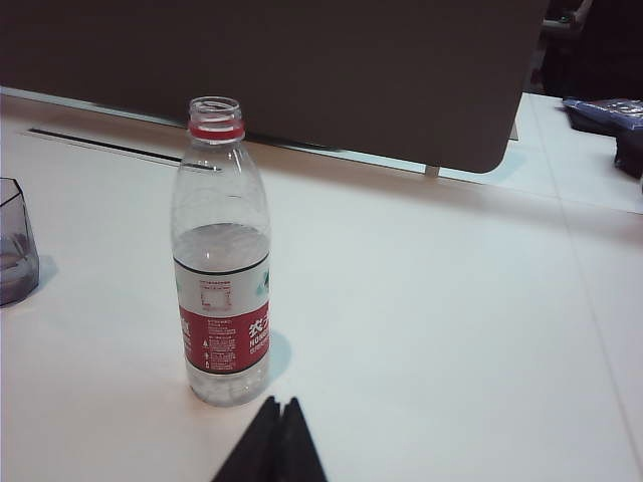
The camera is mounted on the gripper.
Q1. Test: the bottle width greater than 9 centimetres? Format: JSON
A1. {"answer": false}

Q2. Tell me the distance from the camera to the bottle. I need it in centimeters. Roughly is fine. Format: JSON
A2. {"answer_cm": 28}

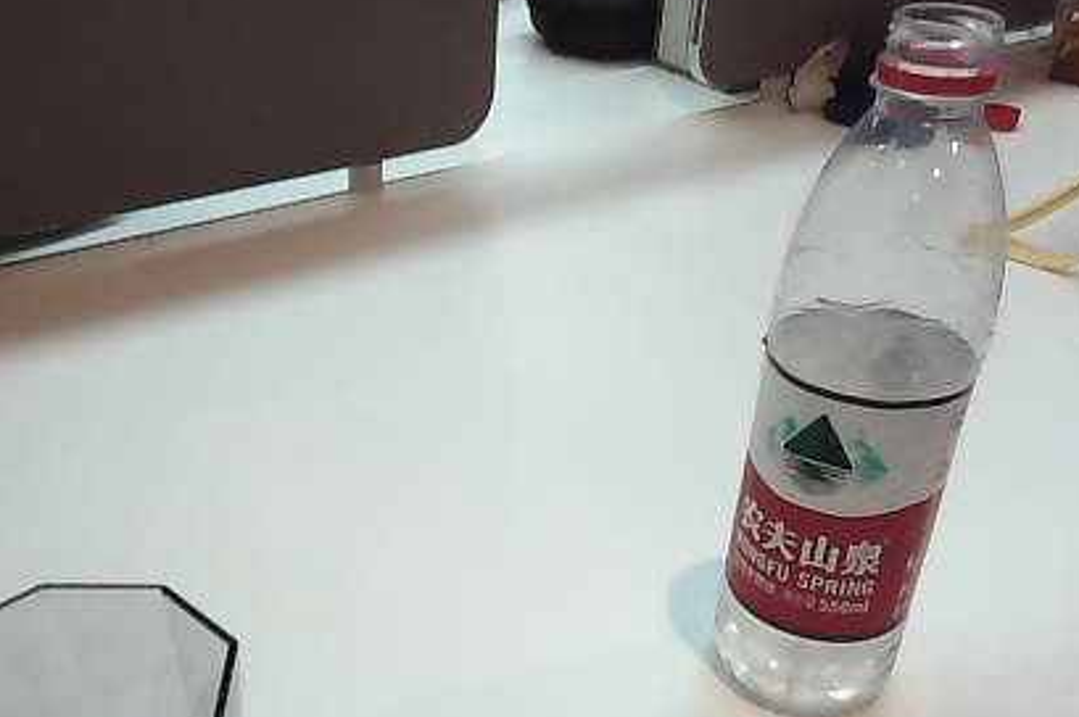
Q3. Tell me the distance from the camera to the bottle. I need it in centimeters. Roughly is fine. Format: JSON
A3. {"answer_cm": 34}

